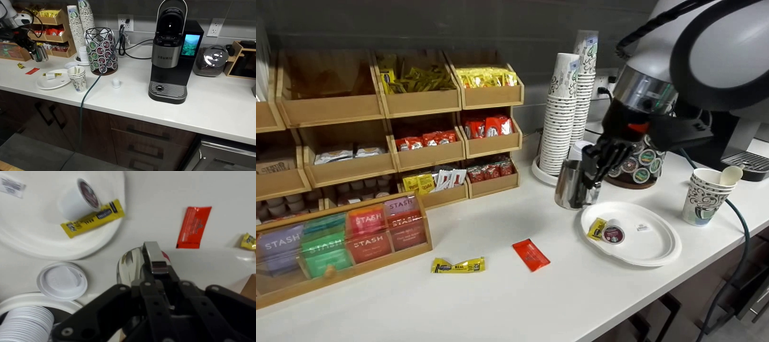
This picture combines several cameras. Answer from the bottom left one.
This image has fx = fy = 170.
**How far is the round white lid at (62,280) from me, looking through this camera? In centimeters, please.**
34.9

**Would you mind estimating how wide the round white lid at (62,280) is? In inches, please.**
3.8

